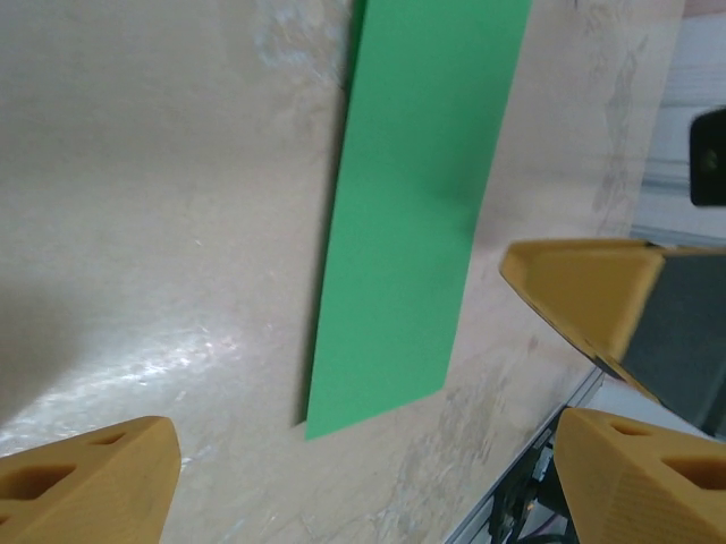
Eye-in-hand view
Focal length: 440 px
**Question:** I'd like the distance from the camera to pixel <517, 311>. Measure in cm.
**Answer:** Estimated at 32.7 centimeters.

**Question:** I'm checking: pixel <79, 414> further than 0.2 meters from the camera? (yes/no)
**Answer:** No

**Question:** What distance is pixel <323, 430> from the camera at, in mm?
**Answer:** The depth is 182 millimeters.

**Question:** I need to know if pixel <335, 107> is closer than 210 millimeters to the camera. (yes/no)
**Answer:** Yes

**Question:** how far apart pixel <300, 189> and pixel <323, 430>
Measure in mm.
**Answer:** Straight line: 100 millimeters.

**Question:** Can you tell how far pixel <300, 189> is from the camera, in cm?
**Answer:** It's roughly 14.3 centimeters from the lens.

